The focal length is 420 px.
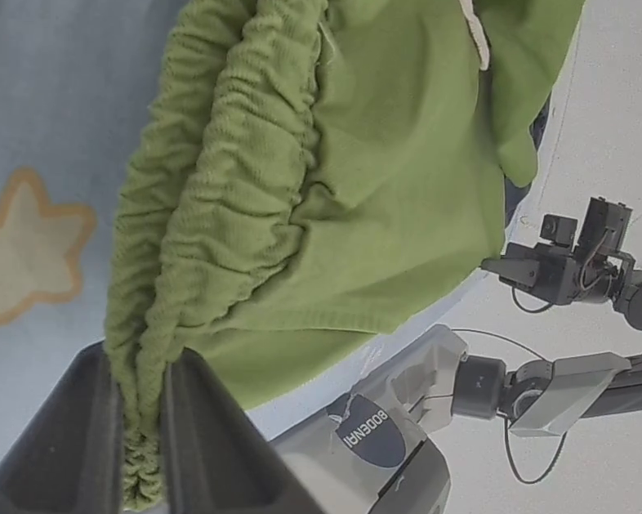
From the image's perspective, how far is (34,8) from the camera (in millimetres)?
55

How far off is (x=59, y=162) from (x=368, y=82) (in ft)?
0.307

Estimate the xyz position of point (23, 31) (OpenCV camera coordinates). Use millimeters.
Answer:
(-52, -40, 56)

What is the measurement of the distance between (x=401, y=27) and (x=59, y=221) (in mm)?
124

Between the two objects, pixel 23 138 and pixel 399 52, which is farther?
pixel 399 52

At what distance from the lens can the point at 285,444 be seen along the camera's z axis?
30.0 centimetres

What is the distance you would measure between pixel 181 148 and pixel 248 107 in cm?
1.6

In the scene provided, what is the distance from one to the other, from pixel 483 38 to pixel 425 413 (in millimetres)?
514

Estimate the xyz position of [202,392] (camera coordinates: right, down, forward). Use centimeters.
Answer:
(-2.0, 2.6, 8.0)

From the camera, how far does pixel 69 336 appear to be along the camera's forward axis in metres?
0.100

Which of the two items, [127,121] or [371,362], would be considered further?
[371,362]

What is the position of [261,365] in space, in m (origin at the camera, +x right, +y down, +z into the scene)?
(-0.018, 0.036, 0.147)

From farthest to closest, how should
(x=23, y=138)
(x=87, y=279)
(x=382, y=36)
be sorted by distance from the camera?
(x=382, y=36) → (x=87, y=279) → (x=23, y=138)

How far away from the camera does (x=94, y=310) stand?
0.103 m

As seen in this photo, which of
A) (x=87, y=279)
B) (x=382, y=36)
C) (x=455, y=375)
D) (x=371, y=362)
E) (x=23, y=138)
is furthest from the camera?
(x=455, y=375)

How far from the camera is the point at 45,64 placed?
6.3cm

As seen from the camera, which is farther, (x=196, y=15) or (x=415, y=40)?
(x=415, y=40)

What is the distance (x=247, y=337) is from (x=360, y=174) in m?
0.060

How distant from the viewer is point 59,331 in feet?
0.317

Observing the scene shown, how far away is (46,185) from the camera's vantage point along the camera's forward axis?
7.5 cm

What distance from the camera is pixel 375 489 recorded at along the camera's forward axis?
0.316 metres

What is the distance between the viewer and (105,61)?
0.242ft

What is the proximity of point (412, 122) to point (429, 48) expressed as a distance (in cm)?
2.9
